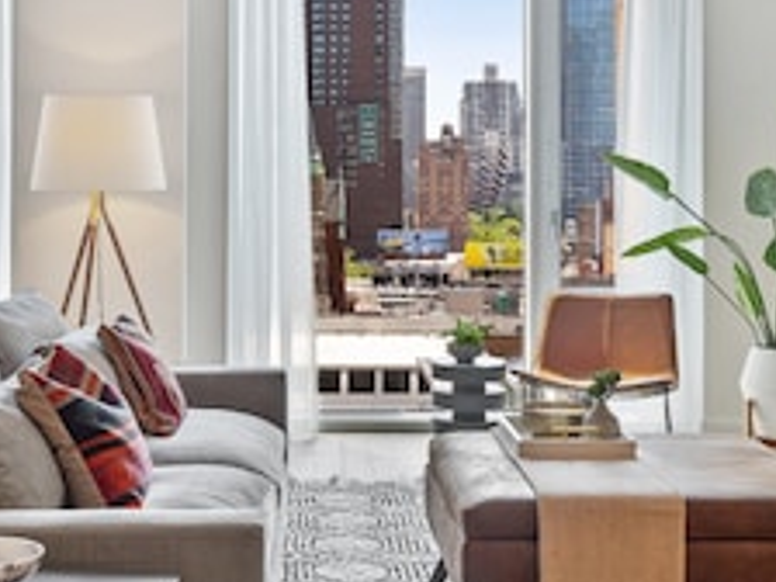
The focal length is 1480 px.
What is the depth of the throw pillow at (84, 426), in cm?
314.3
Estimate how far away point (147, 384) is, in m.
4.207
